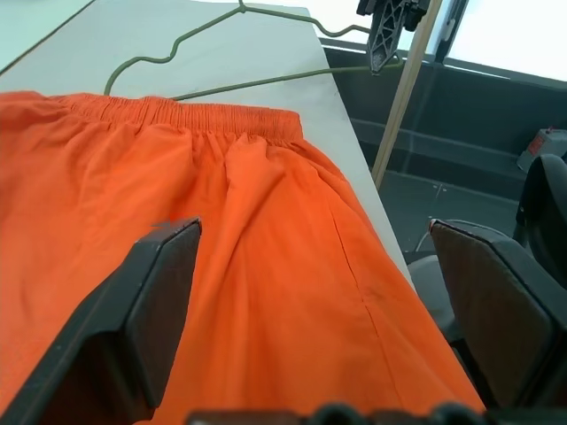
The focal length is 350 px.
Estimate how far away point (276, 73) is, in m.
0.447
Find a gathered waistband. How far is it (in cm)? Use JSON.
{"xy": [267, 123], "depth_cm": 31.5}
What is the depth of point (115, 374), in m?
0.061
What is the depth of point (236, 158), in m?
0.269
